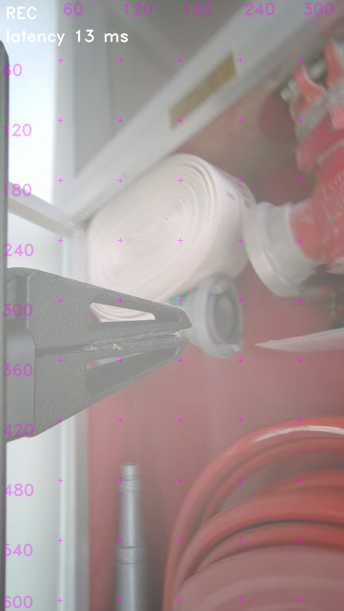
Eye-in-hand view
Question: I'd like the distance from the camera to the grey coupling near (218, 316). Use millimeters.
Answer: Around 397 mm

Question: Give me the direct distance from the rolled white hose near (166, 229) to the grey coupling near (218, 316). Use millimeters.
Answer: Around 136 mm

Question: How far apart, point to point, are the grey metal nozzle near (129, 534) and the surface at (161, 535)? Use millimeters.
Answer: Around 86 mm

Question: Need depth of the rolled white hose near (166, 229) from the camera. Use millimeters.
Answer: Around 418 mm

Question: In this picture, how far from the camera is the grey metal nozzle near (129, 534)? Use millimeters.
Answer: Around 437 mm

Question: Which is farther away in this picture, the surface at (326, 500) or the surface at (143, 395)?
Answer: The surface at (143, 395)

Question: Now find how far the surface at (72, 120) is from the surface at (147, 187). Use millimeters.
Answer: Around 280 mm

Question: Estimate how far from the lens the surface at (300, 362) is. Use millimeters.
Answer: Around 387 mm

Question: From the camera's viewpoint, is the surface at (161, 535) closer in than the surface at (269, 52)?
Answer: No

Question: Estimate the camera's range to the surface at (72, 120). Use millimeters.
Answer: Around 582 mm

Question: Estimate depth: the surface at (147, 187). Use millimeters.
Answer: Around 438 mm

